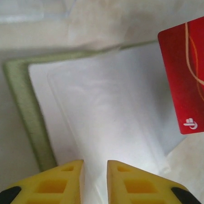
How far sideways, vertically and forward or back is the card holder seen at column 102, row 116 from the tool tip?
Roughly 0.4 cm right, 0.7 cm up and 4.2 cm forward.

